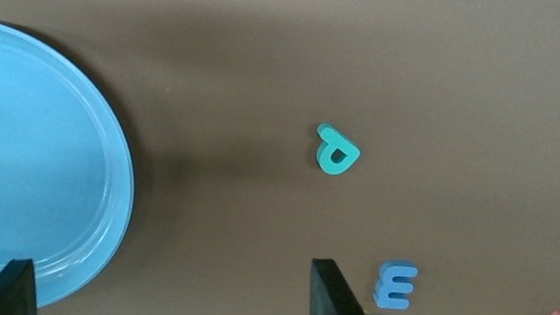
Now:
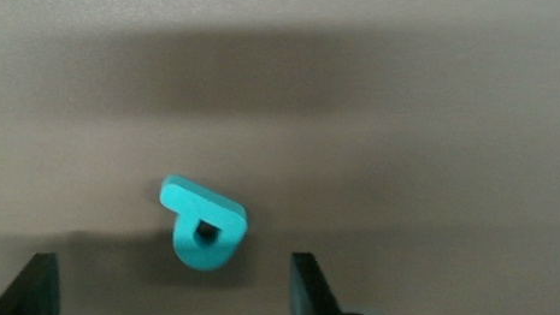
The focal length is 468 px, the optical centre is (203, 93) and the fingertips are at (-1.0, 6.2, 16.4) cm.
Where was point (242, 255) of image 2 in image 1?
[354, 170]
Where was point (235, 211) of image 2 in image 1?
[356, 146]
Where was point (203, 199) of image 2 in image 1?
[342, 138]
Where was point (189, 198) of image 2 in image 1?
[334, 137]
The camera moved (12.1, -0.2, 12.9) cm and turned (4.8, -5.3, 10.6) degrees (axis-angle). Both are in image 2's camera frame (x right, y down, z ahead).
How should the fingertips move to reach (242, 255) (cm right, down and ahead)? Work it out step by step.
Same point in image 1: (354, 170)
Lens distortion: small
Corrected for the turn = (354, 170) rotated by (-4.8, 5.3, -10.6) degrees = (422, 179)
Disparity in x = 422 − 242 = 180 px
Pixels from centre = 422 − 203 = 219 px
Depth = (focal length × move right − pixels from centre × move ahead) ÷ disparity = (468 × 12.1 − 219 × 12.9) ÷ 180 = (5662.8 − 2825.1) ÷ 180 = 2837.7 ÷ 180 = 15.8 cm
Right of the camera = (x − centre x) × depth ÷ focal length = (242 − 203) × 15.8 ÷ 468 = 1.3 cm
Down from the camera = (y − centre y) × depth ÷ focal length = (255 − 93) × 15.8 ÷ 468 = 5.5 cm
From the fingertips = (right, down, depth) − fingertips = (1.3, 5.5, 15.8) − (-1.0, 6.2, 16.4) = (2.3, -0.7, -0.6) cm
Would the fingertips close on that exact spot? maybe
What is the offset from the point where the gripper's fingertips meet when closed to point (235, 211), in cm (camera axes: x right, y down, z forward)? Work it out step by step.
Same point in image 1: (356, 146)
Lens distortion: small
Corrected for the turn = (356, 146) rotated by (-4.8, 5.3, -10.6) degrees = (419, 154)
Disparity in x = 419 − 235 = 184 px
Pixels from centre = 419 − 203 = 216 px
Depth = (focal length × move right − pixels from centre × move ahead) ÷ disparity = (468 × 12.1 − 216 × 12.9) ÷ 184 = (5662.8 − 2786.4) ÷ 184 = 2876.4 ÷ 184 = 15.6 cm
Right of the camera = (x − centre x) × depth ÷ focal length = (235 − 203) × 15.6 ÷ 468 = 1.1 cm
Down from the camera = (y − centre y) × depth ÷ focal length = (211 − 93) × 15.6 ÷ 468 = 3.9 cm
From the fingertips = (right, down, depth) − fingertips = (1.1, 3.9, 15.6) − (-1.0, 6.2, 16.4) = (2.1, -2.3, -0.8) cm
Would the fingertips close on that exact spot? no
